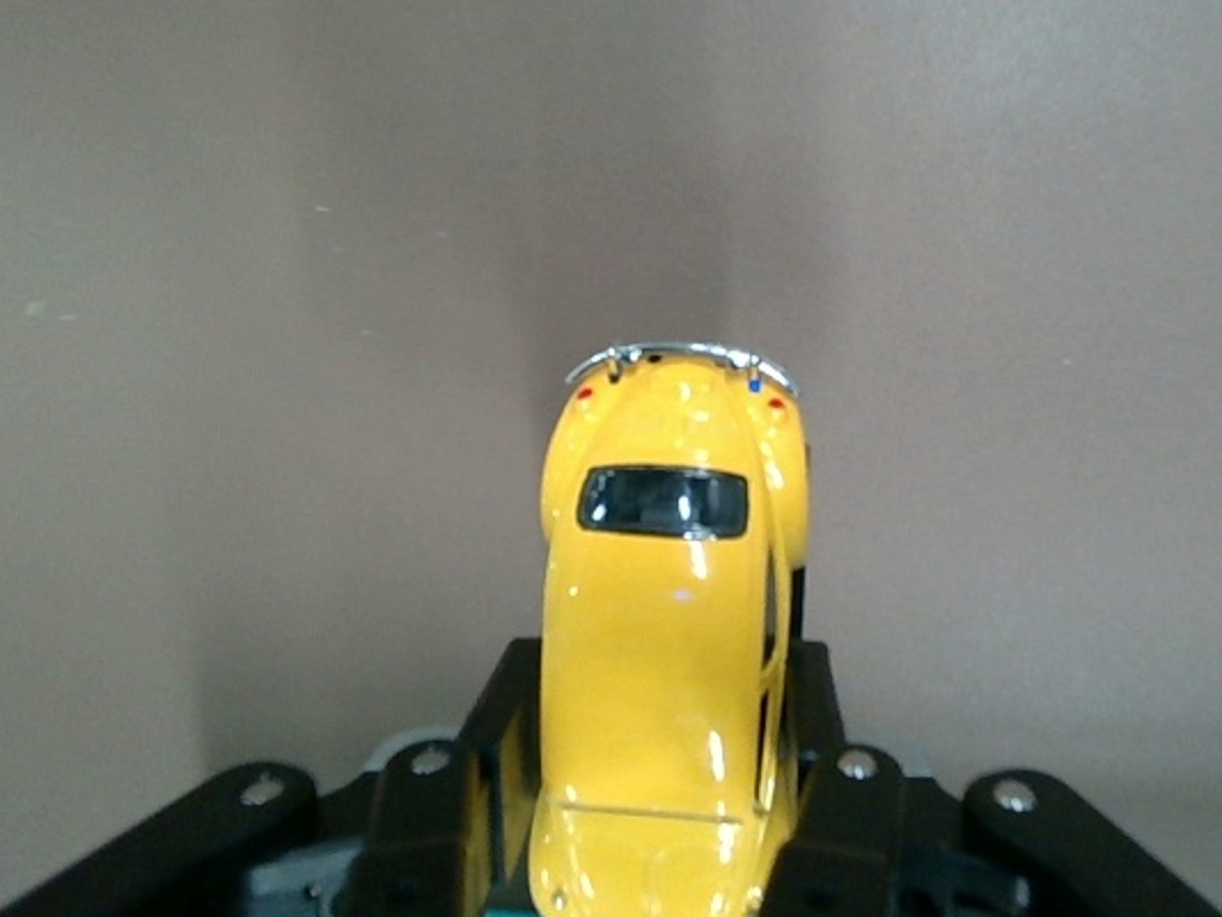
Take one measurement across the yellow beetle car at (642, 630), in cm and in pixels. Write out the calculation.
Physical size ≈ 3.9 cm
Edges: (544, 627), (789, 635)
Size in the image = √((789 - 544)² + (635 - 627)²) = 245 px
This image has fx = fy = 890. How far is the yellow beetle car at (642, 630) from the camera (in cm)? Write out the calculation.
Distance from the camera = focal length · physical size / size in the image = 890 · 3.9 / 245 = 14.2 cm
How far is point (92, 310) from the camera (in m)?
0.259
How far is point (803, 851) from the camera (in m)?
0.095
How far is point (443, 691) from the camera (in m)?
0.255
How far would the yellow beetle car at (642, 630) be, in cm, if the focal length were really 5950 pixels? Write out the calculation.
Distance from the camera = focal length · physical size / size in the image = 5950 · 3.9 / 245 = 94.7 cm
